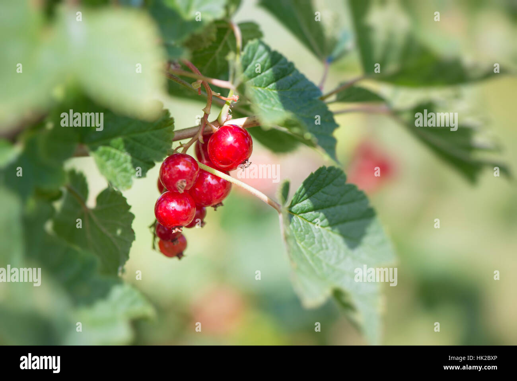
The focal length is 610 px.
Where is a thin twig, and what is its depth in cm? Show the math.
Position in the image: (243, 186)
Opposite edges: (197, 163), (281, 208)
Size in pixels = sqrt((281 - 197)**2 + (208 - 163)**2) = 95 px
True size ~ 1.9 cm
Depth = focal length * true size / size in pixels = 610 * 1.9 / 95 = 12.2 cm
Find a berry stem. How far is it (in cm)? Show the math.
Position in the image: (232, 72)
Opposite edges: (222, 125), (238, 25)
Size in pixels = sqrt((238 - 222)**2 + (125 - 25)**2) = 101 px
True size ~ 2.1 cm
Depth = focal length * true size / size in pixels = 610 * 2.1 / 101 = 12.7 cm
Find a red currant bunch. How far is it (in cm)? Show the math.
Position in the image: (196, 185)
Opposite edges: (158, 245), (238, 126)
Size in pixels = sqrt((238 - 158)**2 + (245 - 126)**2) = 143 px
True size ~ 2.8 cm
Depth = focal length * true size / size in pixels = 610 * 2.8 / 143 = 11.9 cm
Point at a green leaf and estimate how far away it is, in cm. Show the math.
Position in the image: (336, 244)
Opposite edges: (314, 172), (372, 340)
Size in pixels = sqrt((372 - 314)**2 + (340 - 172)**2) = 178 px
True size ~ 3.7 cm
Depth = focal length * true size / size in pixels = 610 * 3.7 / 178 = 12.7 cm
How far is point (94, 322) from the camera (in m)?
0.100
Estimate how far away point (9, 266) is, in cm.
9.6
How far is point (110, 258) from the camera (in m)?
0.128
